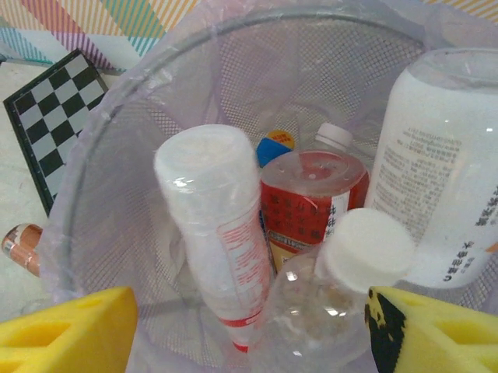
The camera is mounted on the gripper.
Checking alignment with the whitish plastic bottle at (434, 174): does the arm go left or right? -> right
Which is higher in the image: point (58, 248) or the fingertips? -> point (58, 248)
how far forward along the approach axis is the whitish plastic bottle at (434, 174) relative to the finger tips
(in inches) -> 1.8in
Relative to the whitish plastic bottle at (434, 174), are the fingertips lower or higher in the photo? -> lower
